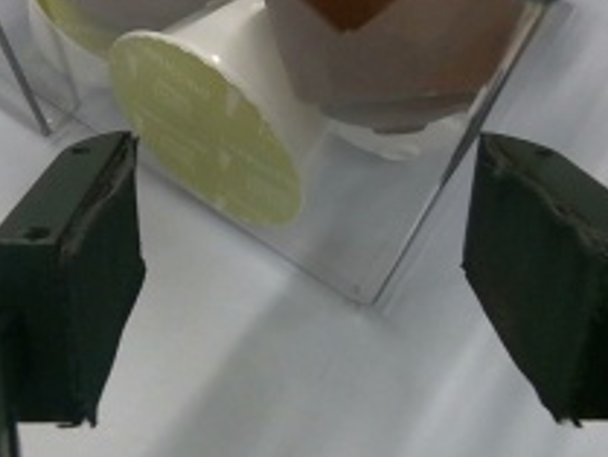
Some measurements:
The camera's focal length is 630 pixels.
<question>In this picture, how far from the camera is the surface at (507, 455)?
Options: 6.6 centimetres | 9.7 centimetres | 14.3 centimetres | 4.5 centimetres</question>
<answer>14.3 centimetres</answer>
<question>In this picture, how far from the camera is the box seen at (376, 277)?
Options: 7.7 centimetres | 14.9 centimetres | 4.0 centimetres</question>
<answer>14.9 centimetres</answer>
<question>In this picture, how far from the camera is the surface at (277, 446)?
Options: 14.0 centimetres | 30.7 centimetres</question>
<answer>14.0 centimetres</answer>
<question>In this picture, how far from the camera is the surface at (336, 65)?
Options: 5.8 centimetres | 10.1 centimetres</question>
<answer>10.1 centimetres</answer>
<question>In this picture, how far from the camera is the surface at (327, 336)?
Options: 15.3 centimetres | 27.8 centimetres</question>
<answer>15.3 centimetres</answer>
<question>In this picture, how far from the camera is the surface at (196, 202)?
Options: 56.4 centimetres | 103.2 centimetres | 16.9 centimetres | 30.8 centimetres</question>
<answer>16.9 centimetres</answer>
<question>Could you estimate how far the surface at (338, 13) is from the camera?
Options: 9.3 centimetres | 13.6 centimetres | 19.9 centimetres | 6.4 centimetres</question>
<answer>9.3 centimetres</answer>
<question>From the camera, how far is the surface at (359, 371)?
Options: 15.0 centimetres | 5.2 centimetres | 8.8 centimetres</question>
<answer>15.0 centimetres</answer>
